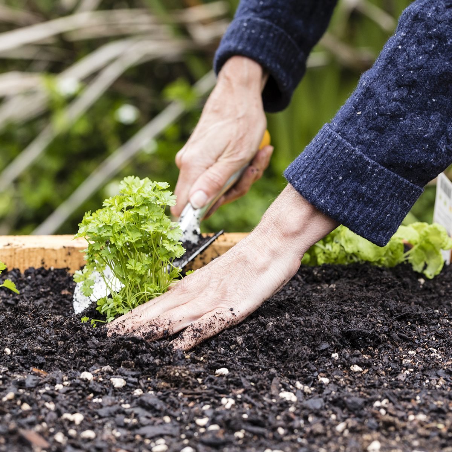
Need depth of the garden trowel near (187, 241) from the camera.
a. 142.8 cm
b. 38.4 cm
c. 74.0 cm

c.

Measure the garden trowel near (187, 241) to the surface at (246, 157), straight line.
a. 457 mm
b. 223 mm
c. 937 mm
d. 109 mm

d.

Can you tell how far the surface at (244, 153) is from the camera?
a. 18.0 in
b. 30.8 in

b.

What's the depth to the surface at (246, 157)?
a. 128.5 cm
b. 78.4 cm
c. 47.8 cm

b.

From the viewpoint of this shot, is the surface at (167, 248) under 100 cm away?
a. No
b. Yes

b.

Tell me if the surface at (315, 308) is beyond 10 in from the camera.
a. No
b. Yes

b.

